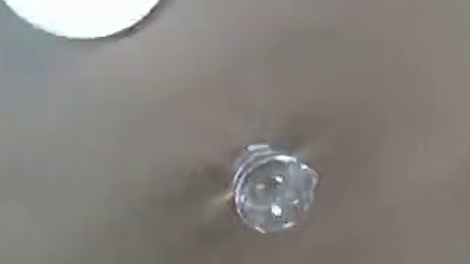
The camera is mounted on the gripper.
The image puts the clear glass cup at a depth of 50 centimetres.
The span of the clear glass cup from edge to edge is 8 centimetres.
